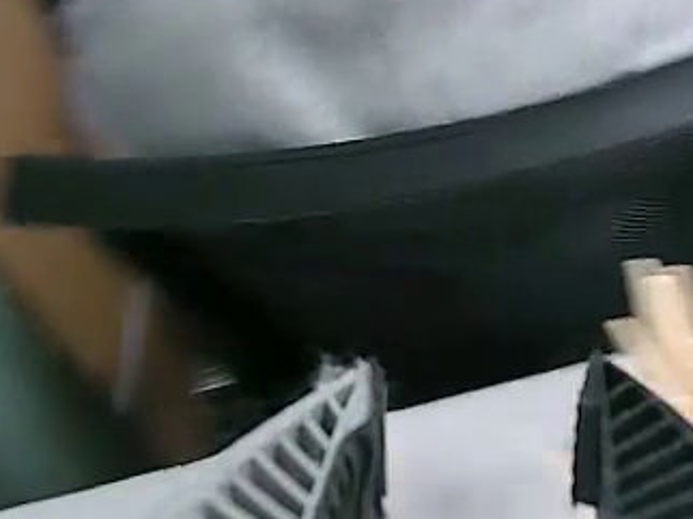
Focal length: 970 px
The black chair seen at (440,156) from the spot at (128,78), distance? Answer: ~6.6 inches
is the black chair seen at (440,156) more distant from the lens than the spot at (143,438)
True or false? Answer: false
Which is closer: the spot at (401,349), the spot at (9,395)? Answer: the spot at (401,349)
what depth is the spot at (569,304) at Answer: ~24.6 inches
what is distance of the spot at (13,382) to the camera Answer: ~44.1 inches
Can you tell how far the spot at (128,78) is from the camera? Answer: ~19.7 inches
